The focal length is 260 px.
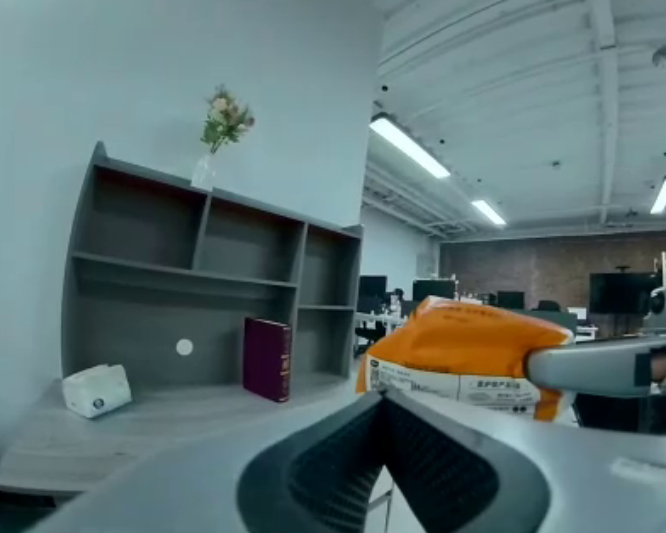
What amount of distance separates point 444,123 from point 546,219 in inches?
124.56

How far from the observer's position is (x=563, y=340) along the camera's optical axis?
12.2 cm

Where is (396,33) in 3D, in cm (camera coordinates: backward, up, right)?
(-148.3, 174.7, 40.7)

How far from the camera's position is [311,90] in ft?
3.296

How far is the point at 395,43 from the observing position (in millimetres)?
1577

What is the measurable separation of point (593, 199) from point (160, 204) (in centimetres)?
517.0

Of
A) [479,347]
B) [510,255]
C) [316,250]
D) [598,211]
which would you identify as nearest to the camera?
[479,347]

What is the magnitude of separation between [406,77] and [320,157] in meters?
1.592

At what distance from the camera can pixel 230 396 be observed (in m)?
0.694

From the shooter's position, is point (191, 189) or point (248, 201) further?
point (248, 201)

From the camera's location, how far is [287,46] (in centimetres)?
92.3

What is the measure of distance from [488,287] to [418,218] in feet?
6.826

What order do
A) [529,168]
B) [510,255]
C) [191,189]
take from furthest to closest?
[510,255], [529,168], [191,189]

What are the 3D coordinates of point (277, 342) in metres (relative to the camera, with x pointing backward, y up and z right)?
(-0.704, -0.210, -0.157)

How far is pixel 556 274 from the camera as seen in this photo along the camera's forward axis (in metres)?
3.794

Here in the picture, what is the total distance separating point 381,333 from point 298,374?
272.3 centimetres

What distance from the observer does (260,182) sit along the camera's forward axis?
0.890m

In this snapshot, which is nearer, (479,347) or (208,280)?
(479,347)

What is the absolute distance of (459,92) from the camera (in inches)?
73.94

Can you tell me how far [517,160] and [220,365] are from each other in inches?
143.00

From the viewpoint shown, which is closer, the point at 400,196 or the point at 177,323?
the point at 177,323

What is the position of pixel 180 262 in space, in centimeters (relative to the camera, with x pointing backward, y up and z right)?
(-73.3, 1.4, -45.7)

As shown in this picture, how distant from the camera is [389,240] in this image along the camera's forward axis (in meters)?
4.496
